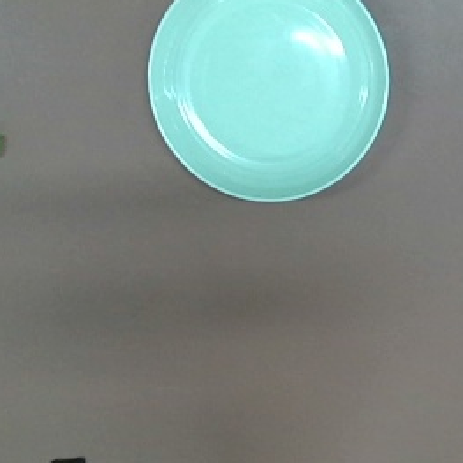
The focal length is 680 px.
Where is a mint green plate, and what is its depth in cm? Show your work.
Pixel: (266, 71)
Opposite edges: (148, 79), (388, 79)
Span in pixels = 388 − 148 = 240 px
Actual span ≈ 19.7 cm
Distance from the camera = focal length × actual span / span in pixels = 680 × 19.7 / 240 = 55.8 cm
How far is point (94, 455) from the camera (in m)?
0.657
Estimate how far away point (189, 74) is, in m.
0.578
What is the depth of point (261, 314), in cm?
62.3
